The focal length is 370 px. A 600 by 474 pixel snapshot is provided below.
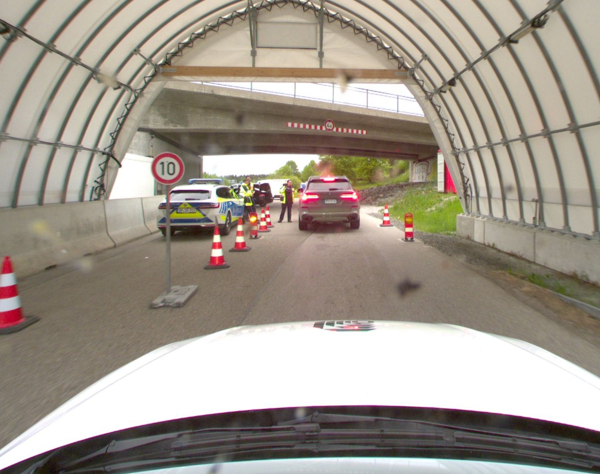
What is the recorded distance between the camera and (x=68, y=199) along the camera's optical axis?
9.57 meters

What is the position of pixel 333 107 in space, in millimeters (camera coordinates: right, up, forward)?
(2087, 7541, 20998)

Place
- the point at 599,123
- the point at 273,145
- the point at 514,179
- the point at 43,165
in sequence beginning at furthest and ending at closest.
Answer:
the point at 273,145 > the point at 43,165 > the point at 514,179 > the point at 599,123

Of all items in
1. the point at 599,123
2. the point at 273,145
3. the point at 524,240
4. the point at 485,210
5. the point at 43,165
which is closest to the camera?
the point at 599,123

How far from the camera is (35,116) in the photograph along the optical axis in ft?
24.8

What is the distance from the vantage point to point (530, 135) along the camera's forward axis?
6393 millimetres

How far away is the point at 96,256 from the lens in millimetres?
8586

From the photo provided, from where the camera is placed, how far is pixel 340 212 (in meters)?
11.2

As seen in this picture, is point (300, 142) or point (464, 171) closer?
point (464, 171)

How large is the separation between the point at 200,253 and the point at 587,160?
761 centimetres

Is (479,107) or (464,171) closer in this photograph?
(479,107)

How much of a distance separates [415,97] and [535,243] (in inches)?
216

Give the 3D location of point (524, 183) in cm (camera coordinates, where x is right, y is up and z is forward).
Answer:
(482, 110, 739)

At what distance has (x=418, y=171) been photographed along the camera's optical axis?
39.7m

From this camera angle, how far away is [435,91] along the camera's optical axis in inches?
365

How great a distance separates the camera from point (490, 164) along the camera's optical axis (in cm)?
855

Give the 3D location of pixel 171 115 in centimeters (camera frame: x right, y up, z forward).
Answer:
(-657, 631, 1945)

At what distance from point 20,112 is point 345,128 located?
19101mm

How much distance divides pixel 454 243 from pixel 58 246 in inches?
336

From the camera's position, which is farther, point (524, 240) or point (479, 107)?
point (479, 107)

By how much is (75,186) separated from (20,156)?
2085 mm

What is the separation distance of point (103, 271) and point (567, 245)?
7979mm

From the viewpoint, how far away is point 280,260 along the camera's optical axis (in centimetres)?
751
